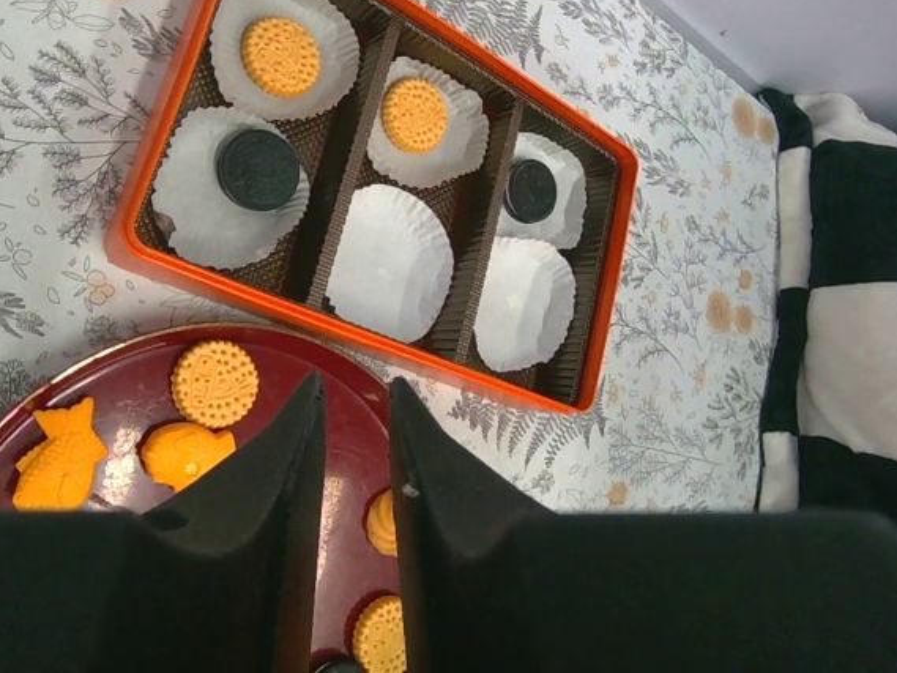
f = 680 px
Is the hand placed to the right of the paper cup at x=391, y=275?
Nope
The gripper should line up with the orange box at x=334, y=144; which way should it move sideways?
Left
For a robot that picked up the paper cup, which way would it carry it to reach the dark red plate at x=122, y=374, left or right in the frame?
Left
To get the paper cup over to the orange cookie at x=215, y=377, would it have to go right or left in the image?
Left
